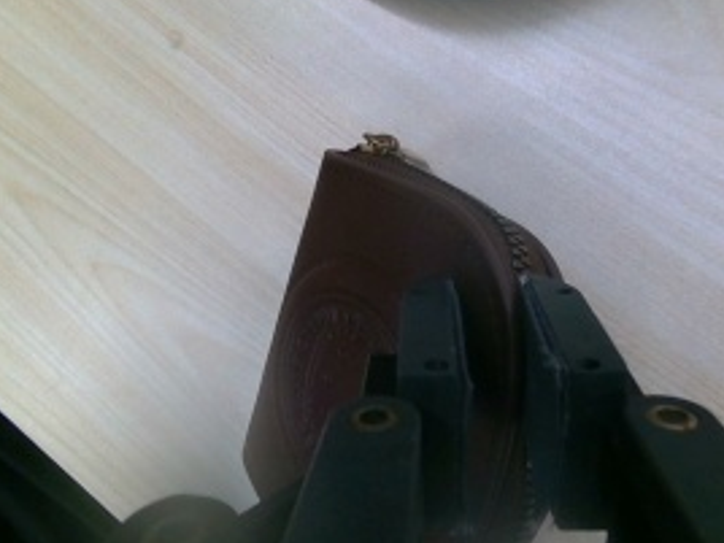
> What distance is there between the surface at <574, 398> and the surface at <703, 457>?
Estimated: 0.7 inches.
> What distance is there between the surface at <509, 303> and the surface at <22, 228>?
Estimated: 7.5 inches.
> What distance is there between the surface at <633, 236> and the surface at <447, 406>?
Estimated: 4.4 inches.
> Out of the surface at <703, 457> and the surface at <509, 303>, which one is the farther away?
It's the surface at <509, 303>.
